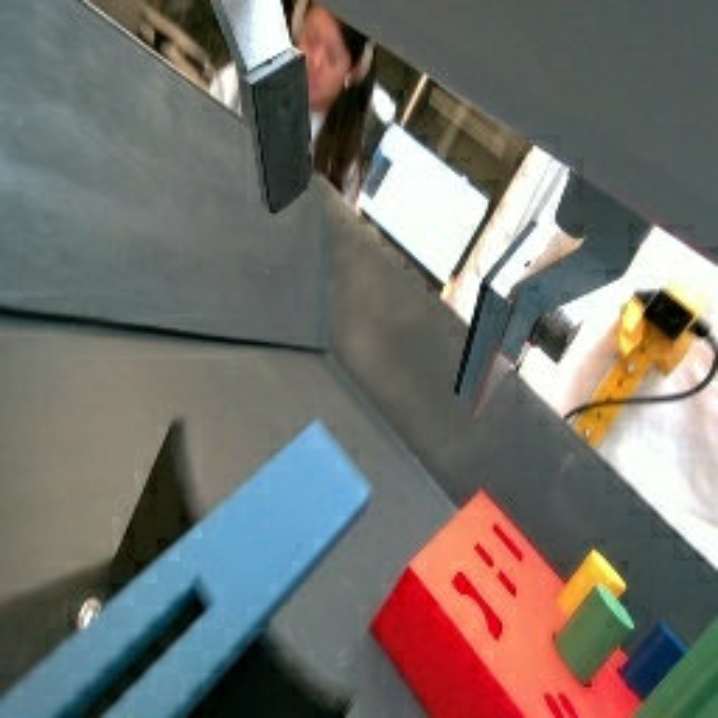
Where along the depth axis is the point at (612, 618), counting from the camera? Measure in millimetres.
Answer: Estimated at 322 mm.
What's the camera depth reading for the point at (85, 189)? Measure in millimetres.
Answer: Roughly 345 mm.
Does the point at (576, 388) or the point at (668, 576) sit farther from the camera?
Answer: The farther one is the point at (576, 388).
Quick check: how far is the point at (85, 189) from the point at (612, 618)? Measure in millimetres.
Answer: I get 475 mm.
